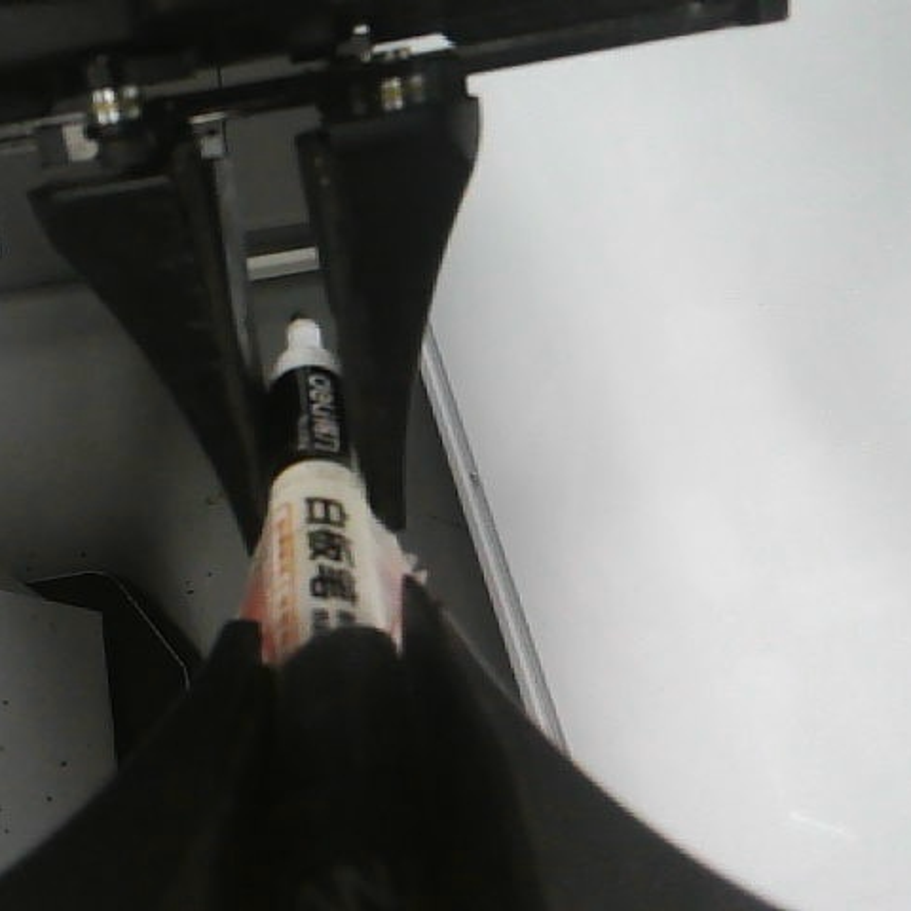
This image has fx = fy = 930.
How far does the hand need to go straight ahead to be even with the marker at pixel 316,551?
0.012 meters
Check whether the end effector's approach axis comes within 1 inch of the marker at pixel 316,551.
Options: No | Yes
Yes
